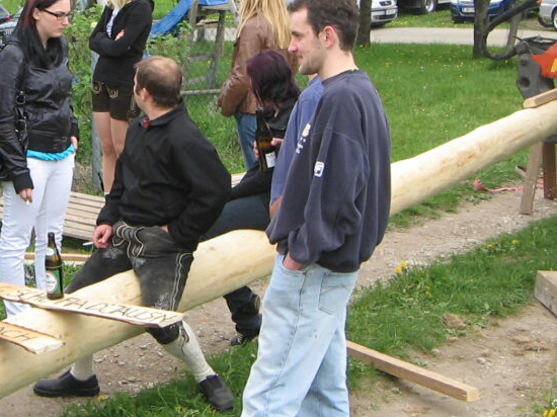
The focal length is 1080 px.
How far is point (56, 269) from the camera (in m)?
4.562
